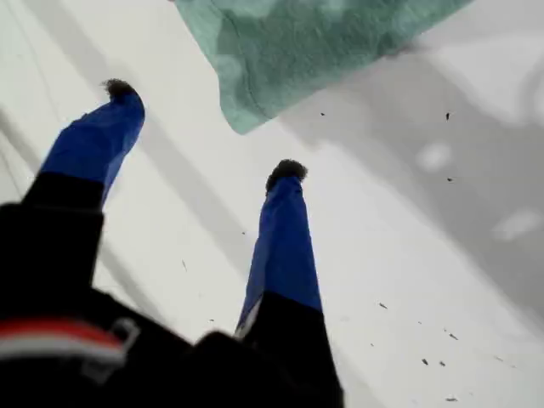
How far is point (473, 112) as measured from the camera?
5.05 inches

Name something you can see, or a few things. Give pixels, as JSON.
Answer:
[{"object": "tshirt", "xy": [255, 76]}]
